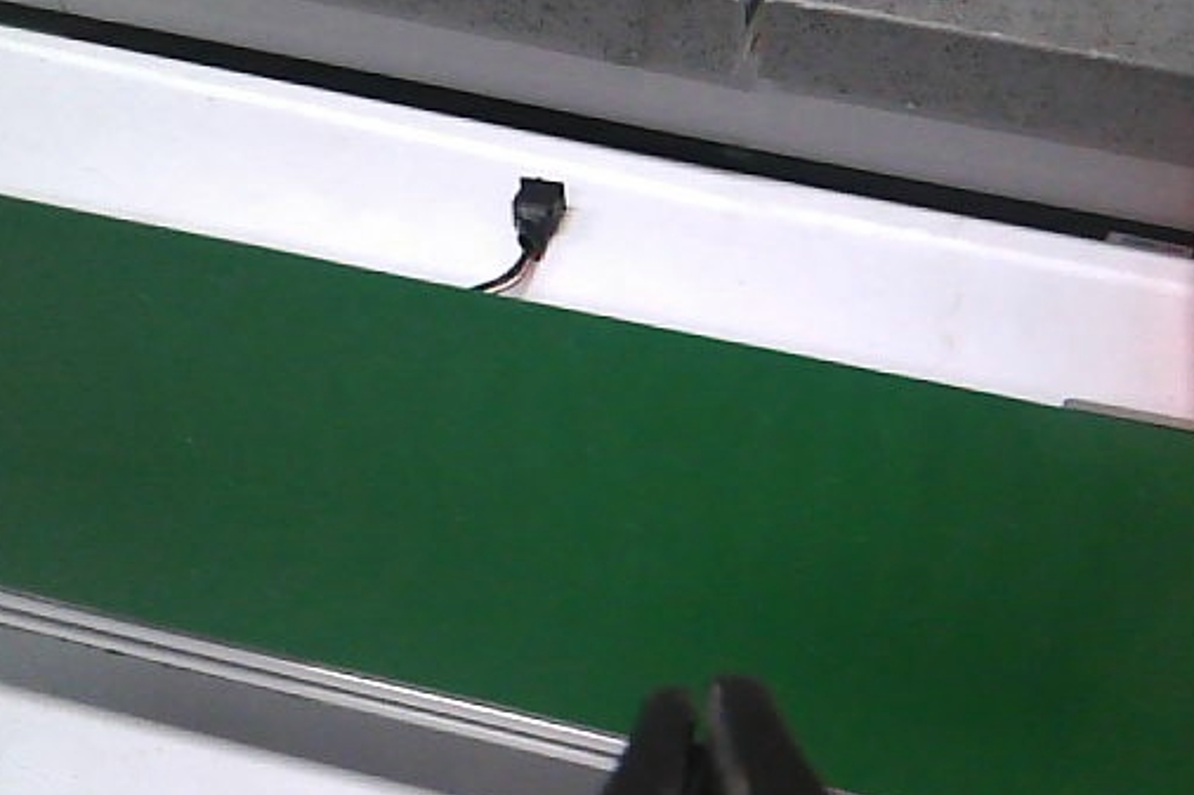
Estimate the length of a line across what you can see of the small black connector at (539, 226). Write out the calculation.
Real size ≈ 3.5 cm
Edge pixels: (539, 180), (539, 258)
Apparent size = 258 - 180 = 78 px
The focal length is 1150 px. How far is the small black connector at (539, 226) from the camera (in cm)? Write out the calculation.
Depth = focal length · real size / apparent size = 1150 · 3.5 / 78 = 51.6 cm
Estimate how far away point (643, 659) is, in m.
0.312
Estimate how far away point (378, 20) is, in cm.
53.1
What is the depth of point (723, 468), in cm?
35.0
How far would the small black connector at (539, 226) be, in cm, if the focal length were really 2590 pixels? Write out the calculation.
Depth = focal length · real size / apparent size = 2590 · 3.5 / 78 = 116.2 cm
